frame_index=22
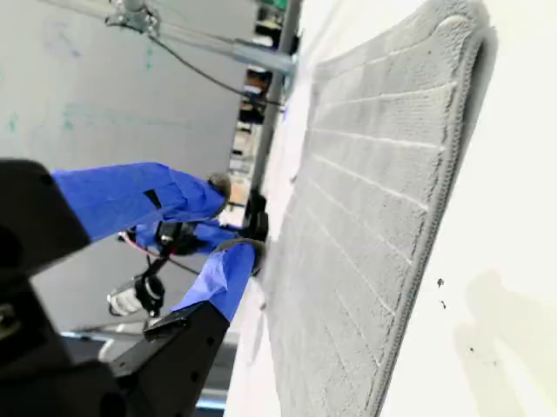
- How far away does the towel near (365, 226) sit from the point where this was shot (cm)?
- ~21.8 cm
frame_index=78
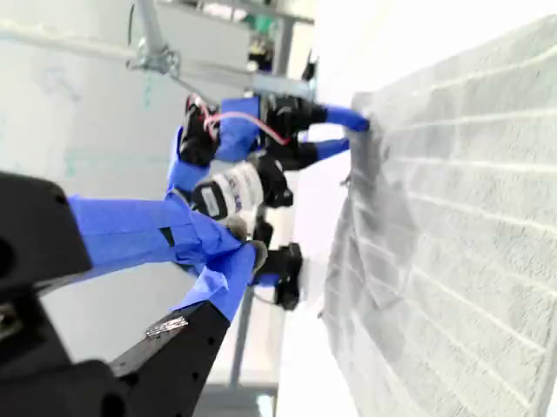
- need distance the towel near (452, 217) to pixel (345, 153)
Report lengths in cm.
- ~18.1 cm
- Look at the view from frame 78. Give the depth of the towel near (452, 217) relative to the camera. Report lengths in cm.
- ~21.8 cm
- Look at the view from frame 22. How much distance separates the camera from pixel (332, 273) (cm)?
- ~26.1 cm
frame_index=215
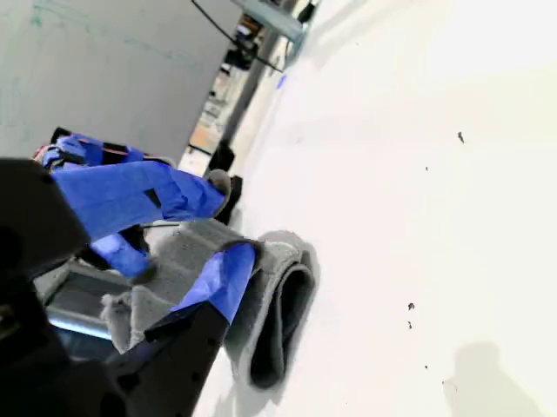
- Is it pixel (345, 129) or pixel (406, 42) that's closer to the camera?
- pixel (406, 42)
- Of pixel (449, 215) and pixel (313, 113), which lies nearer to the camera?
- pixel (449, 215)
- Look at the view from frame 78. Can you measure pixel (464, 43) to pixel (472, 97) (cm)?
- ~3.4 cm
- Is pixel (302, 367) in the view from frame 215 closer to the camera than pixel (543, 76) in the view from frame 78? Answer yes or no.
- no
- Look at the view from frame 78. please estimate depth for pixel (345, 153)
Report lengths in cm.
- ~38.7 cm
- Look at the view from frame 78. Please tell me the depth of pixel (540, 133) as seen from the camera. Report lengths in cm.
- ~16.6 cm
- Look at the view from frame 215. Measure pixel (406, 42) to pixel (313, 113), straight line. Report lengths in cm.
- ~14.7 cm
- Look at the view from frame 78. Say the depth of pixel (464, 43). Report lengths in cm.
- ~21.7 cm
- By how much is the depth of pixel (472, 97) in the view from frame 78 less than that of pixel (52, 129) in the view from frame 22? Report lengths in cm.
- 83.0 cm
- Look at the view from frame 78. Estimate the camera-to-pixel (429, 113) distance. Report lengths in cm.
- ~24.9 cm
